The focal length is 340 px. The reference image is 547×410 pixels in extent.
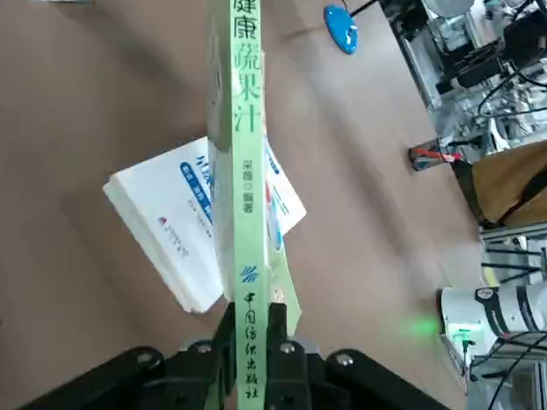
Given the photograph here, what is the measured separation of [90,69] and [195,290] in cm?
28.6

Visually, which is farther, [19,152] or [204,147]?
[204,147]

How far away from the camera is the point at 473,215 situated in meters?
1.467

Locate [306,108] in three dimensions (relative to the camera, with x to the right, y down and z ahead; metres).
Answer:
(0.069, -0.201, 0.717)

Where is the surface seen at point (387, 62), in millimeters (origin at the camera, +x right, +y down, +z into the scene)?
(395, -496, 1182)

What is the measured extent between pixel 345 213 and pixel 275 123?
23.9 cm

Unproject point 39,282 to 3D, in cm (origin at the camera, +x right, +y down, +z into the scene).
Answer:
(-21.4, 7.1, 30.9)

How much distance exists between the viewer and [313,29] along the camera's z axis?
842mm

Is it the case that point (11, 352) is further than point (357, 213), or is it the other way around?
point (357, 213)

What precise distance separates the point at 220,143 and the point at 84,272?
0.254 metres

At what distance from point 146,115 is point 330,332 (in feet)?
1.465

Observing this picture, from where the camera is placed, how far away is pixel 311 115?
72.7 centimetres

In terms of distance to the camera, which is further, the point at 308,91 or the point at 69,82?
the point at 308,91

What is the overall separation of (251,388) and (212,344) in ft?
0.098

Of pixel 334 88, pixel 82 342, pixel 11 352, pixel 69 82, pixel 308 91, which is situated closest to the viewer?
pixel 11 352

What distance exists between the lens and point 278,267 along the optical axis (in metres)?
0.204

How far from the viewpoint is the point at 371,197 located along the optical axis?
822 millimetres

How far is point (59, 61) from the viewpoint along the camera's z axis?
377mm

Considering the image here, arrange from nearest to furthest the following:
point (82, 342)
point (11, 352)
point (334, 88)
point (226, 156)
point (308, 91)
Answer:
point (226, 156), point (11, 352), point (82, 342), point (308, 91), point (334, 88)

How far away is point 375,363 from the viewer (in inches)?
3.97

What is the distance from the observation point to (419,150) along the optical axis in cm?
107.3

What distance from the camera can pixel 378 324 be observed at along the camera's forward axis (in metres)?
0.699

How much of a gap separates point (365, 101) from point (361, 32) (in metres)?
0.285
